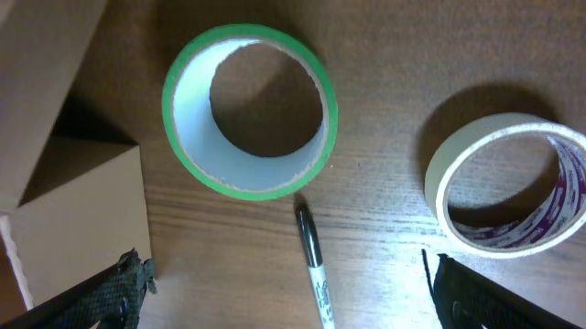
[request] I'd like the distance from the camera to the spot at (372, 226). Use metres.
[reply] around 0.220 m
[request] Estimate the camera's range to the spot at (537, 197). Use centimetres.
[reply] around 19.8 cm
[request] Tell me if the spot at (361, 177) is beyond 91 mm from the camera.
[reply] yes
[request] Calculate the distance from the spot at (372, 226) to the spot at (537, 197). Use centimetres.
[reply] around 11.1 cm
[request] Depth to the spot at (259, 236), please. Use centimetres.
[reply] around 23.6 cm
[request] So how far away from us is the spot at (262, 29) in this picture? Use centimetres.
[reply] around 13.3 cm
